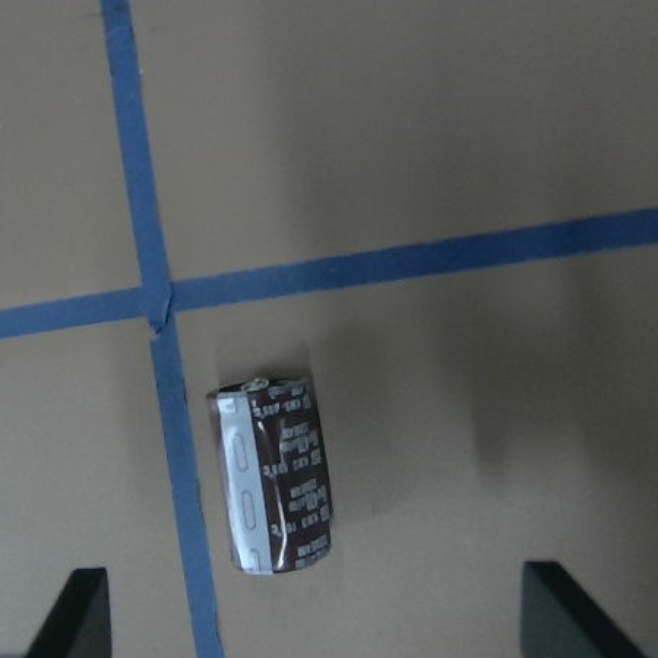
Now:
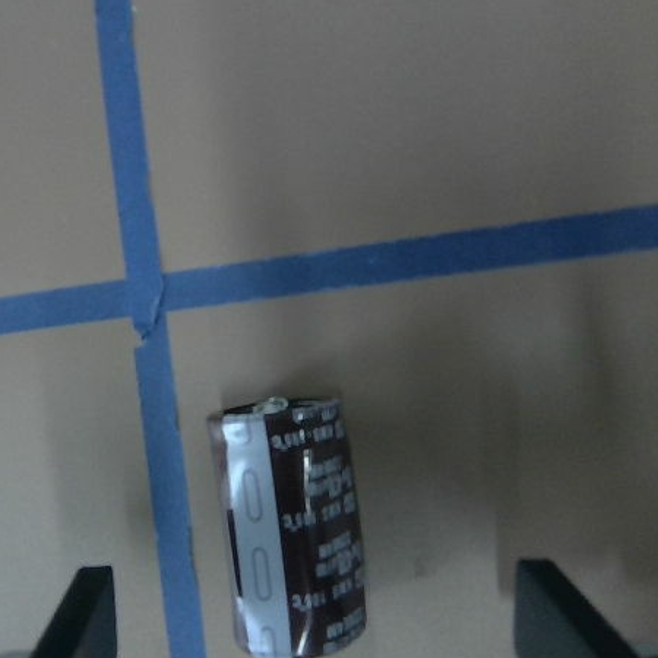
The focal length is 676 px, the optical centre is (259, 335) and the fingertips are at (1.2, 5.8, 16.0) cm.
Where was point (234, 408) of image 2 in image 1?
[227, 387]
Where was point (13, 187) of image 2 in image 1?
[49, 215]
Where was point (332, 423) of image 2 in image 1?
[300, 397]
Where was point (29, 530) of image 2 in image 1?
[72, 485]
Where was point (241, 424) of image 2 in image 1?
[231, 399]
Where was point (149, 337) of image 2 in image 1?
[162, 332]
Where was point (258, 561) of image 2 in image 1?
[245, 500]
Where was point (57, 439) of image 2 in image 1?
[91, 414]
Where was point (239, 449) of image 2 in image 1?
[229, 418]
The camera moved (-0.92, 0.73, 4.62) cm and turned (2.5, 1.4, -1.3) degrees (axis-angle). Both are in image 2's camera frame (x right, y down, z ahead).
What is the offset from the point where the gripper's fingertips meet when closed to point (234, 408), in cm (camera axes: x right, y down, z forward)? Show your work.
Match in image 1: (227, 387)
Lens distortion: small
Corrected for the turn = (227, 387) rotated by (-2.5, -1.4, 1.3) degrees = (209, 416)
Parallax in x = 209 - 234 = -25 px
Pixels from centre = 209 - 259 = -50 px
Depth = (focal length * move right - pixels from centre * move ahead) / parallax = (676 * (-0.92) - (-50) * 4.62) / (-25) = (-621.92 - (-231)) / (-25) = -390.92 / (-25) = 15.6 cm
Right of the camera = (x - centre x) * depth / focal length = (234 - 259) * 15.6 / 676 = -0.6 cm
Down from the camera = (y - centre y) * depth / focal length = (408 - 335) * 15.6 / 676 = 1.7 cm
Offset = (right, down, depth) - fingertips = (-0.6, 1.7, 15.6) - (1.2, 5.8, 16.0) = (-1.8, -4.1, -0.4) cm
If I closed now, would that point be between the fingertips? no
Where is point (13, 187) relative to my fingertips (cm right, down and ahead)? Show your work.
Match in image 1: (49, 215)
Lens distortion: small
Corrected for the turn = (49, 215) rotated by (-2.5, -1.4, 1.3) degrees = (35, 239)
Parallax in y = 239 - 187 = 52 px
Pixels from centre = 239 - 335 = -96 px
Depth = (focal length * move down - pixels from centre * move ahead) / parallax = (676 * 0.73 - (-96) * 4.62) / 52 = (493.48 - (-443.52)) / 52 = 937 / 52 = 18.0 cm
Right of the camera = (x - centre x) * depth / focal length = (13 - 259) * 18.0 / 676 = -6.6 cm
Down from the camera = (y - centre y) * depth / focal length = (187 - 335) * 18.0 / 676 = -3.9 cm
Offset = (right, down, depth) - fingertips = (-6.6, -3.9, 18.0) - (1.2, 5.8, 16.0) = (-7.8, -9.7, 2.0) cm
If I closed now, would that point be between the fingertips? no
